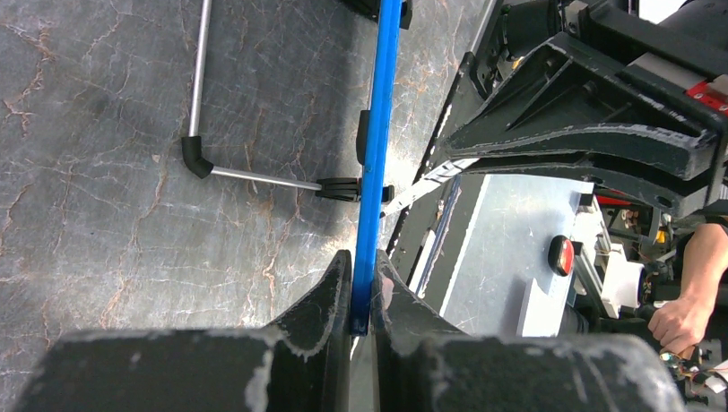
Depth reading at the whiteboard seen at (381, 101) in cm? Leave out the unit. 10.7
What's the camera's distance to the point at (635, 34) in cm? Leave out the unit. 17.1
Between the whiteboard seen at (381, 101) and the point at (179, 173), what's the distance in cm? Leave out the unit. 16.4
